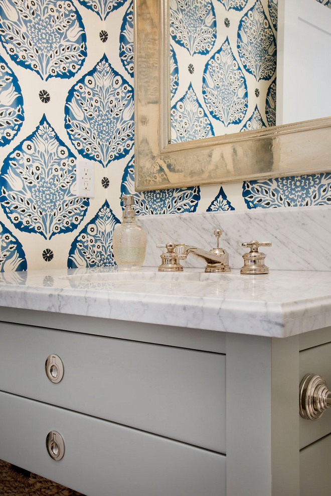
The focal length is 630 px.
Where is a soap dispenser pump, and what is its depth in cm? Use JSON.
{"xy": [129, 238], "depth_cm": 166.5}
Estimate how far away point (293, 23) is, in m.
1.572
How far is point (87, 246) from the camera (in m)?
1.913
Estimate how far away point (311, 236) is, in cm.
154.0
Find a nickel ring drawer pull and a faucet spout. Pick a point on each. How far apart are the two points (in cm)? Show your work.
Nickel ring drawer pull: at (54, 368), depth ≈ 126.7 cm
Faucet spout: at (198, 253), depth ≈ 154.3 cm
Difference in the image plane ≈ 38.2 cm
Depth difference = 154.3 − 126.7 = 27.6 cm
Distance = √(difference in the image plane² + depth difference²) = √(38.2² + 27.6²) = 47.1 cm
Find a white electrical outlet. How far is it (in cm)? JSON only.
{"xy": [85, 178], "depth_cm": 190.2}
